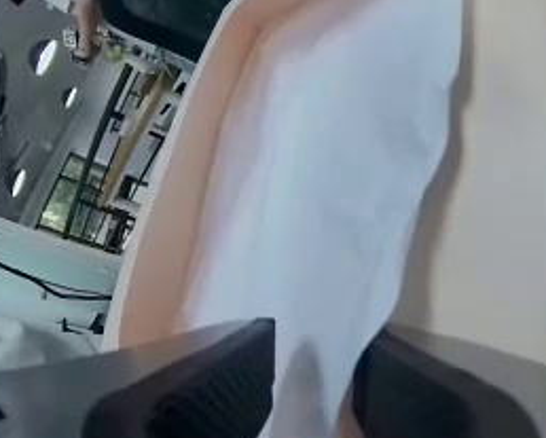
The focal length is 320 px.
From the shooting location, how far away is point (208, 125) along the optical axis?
20.5 centimetres

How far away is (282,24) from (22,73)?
4.98 meters

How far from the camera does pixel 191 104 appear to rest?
195 mm

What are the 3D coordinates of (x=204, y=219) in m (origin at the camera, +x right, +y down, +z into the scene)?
(-0.044, 0.000, 0.208)

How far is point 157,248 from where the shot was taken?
19.1 centimetres

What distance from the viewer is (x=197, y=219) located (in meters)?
0.21

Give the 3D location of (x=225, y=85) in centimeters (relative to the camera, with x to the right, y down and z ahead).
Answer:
(-3.5, -9.2, 21.0)

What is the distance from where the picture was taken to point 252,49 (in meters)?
0.22

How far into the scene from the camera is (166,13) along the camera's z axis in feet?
1.75

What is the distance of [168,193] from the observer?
0.631ft

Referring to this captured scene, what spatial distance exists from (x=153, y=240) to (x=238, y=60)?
0.447 ft

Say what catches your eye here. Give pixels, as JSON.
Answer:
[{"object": "sheet", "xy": [339, 155]}]

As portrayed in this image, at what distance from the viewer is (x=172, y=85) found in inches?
58.36
